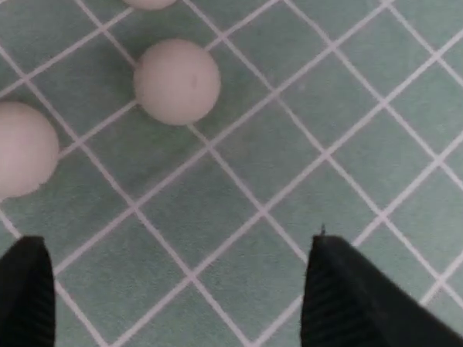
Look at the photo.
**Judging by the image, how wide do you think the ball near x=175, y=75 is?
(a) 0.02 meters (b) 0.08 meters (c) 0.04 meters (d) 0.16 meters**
c

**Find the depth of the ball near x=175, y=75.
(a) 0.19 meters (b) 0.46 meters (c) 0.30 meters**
c

